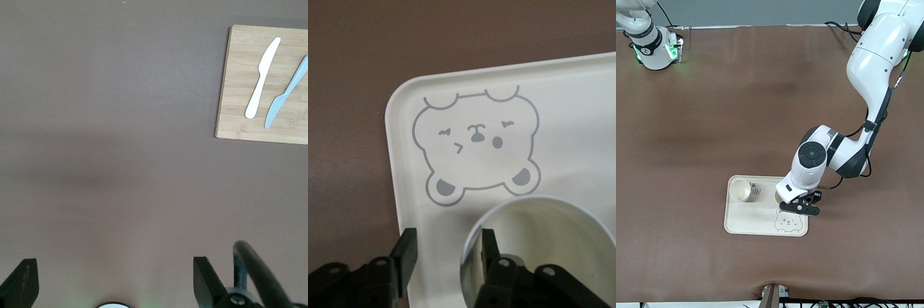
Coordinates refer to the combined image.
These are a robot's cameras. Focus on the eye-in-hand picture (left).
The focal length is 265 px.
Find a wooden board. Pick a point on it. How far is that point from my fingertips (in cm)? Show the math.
Where the fingertips would meet: at (115, 261), depth ≈ 16.4 cm
Wooden board: at (284, 82), depth ≈ 57.2 cm
Forward = object depth − fingertip depth = 57.2 − 16.4 = 40.8 cm
Right of the fingertips ≈ 34.2 cm
Down from the fingertips ≈ -23.9 cm
Distance = √(forward² + right² + down²) = √(40.8² + 34.2² + (-23.9)²) = 58.4 cm
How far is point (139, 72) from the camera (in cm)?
58.2
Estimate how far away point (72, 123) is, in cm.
61.1
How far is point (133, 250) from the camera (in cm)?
68.6
